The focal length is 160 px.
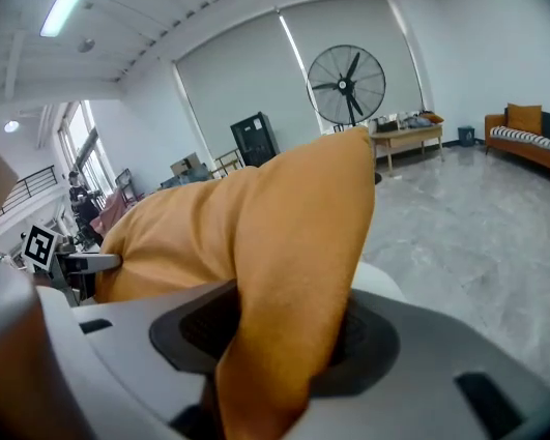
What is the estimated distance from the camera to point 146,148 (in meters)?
2.181

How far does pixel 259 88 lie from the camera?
1.748 meters

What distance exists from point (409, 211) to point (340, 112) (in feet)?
3.825

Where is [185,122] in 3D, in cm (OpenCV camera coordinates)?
(-137.9, -148.3, 194.8)

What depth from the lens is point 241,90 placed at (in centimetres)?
177.5

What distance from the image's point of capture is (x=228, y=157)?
2055 mm

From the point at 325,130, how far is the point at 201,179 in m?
1.910

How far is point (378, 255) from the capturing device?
827 mm

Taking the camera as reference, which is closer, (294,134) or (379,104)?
(379,104)

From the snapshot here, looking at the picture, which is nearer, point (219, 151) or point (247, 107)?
point (247, 107)

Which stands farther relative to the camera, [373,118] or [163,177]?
[163,177]

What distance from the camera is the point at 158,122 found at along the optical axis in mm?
1946

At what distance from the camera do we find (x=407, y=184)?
4.167 ft

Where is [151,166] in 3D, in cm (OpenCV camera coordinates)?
(-229.0, -96.6, 234.3)

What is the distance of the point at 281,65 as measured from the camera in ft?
5.098

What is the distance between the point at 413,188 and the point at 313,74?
4.969 ft

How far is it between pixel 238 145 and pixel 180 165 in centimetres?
129.2
